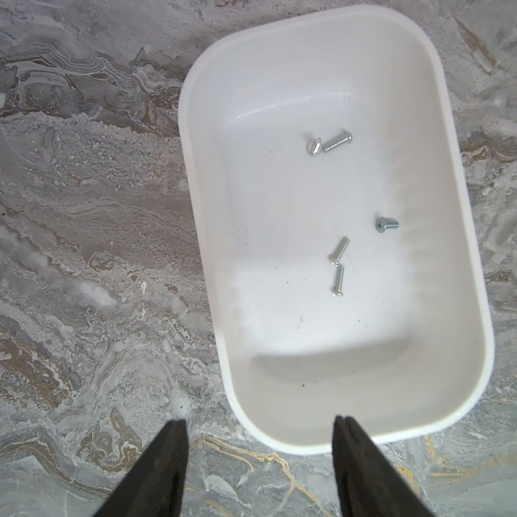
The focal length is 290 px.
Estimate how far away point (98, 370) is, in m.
0.239
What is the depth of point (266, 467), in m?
0.233
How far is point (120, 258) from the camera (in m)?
0.239
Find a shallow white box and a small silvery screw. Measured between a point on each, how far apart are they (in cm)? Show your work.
Shallow white box: pixel (383, 354), depth ≈ 22.7 cm
Small silvery screw: pixel (340, 268), depth ≈ 22.9 cm
Offset in the image plane ≈ 7.1 cm
Depth offset = 22.9 - 22.7 = 0.2 cm
Straight-line distance = sqrt(offset in the image plane^2 + depth offset^2) = sqrt(7.1^2 + 0.2^2) = 7.1 cm
